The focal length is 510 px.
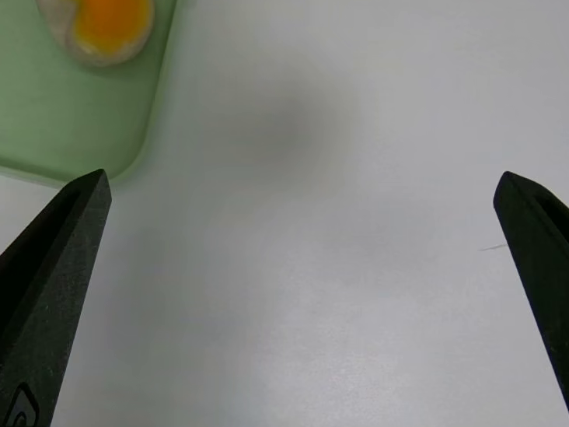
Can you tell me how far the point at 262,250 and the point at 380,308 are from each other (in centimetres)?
7.3

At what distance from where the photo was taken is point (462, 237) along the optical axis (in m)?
0.28

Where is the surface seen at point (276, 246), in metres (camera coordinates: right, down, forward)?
(-0.005, 0.018, 0.278)

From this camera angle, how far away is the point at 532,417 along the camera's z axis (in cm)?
28.8

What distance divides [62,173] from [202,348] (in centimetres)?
12.2

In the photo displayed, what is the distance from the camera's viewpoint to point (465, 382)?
0.935 ft

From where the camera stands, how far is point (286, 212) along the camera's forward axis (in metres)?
0.28

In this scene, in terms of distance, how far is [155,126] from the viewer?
0.894 ft

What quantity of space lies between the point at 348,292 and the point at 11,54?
22.6cm

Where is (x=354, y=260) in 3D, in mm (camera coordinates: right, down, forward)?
(38, 26, 280)

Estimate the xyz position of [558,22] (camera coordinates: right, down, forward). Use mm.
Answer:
(151, -106, 285)

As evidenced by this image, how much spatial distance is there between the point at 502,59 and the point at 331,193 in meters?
0.12

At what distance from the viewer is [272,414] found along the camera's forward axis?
279 millimetres

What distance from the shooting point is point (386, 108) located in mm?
280

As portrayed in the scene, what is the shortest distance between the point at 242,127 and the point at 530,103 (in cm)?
16.0

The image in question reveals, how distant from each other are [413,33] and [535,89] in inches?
2.94

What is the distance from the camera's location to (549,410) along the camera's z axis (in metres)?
0.29

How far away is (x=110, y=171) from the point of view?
0.885 ft
